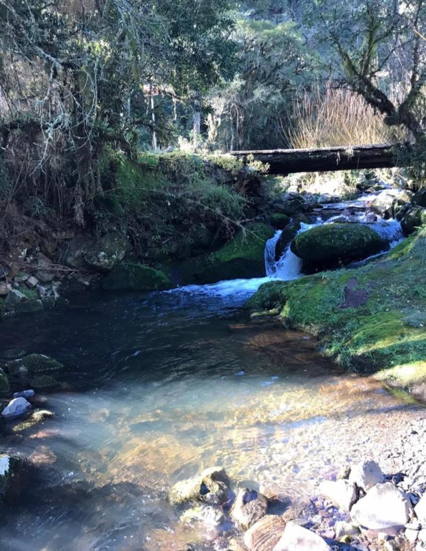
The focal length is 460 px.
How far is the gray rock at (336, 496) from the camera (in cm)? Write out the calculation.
Opposite edges: (319, 494), (357, 494)
Actual span ≈ 26.4 cm
Span in pixels = 357 - 319 = 38 px
Distance from the camera = focal length * actual span / span in pixels = 460 * 26.4 / 38 = 319.6 cm
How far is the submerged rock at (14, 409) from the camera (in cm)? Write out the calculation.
Opposite edges: (1, 416), (29, 402)
Actual span ≈ 33.5 cm
Span in pixels = sqrt((29 - 1)^2 + (416 - 402)^2) = 31 px
Distance from the camera = focal length * actual span / span in pixels = 460 * 33.5 / 31 = 497.1 cm
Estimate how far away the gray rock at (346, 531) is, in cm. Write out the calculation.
Opposite edges: (334, 530), (358, 530)
Actual span ≈ 15.5 cm
Span in pixels = 358 - 334 = 24 px
Distance from the camera = focal length * actual span / span in pixels = 460 * 15.5 / 24 = 297.1 cm
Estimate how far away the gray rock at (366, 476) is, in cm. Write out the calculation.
Opposite edges: (349, 481), (378, 465)
Actual span ≈ 23.7 cm
Span in pixels = sqrt((378 - 349)^2 + (481 - 465)^2) = 33 px
Distance from the camera = focal length * actual span / span in pixels = 460 * 23.7 / 33 = 330.4 cm
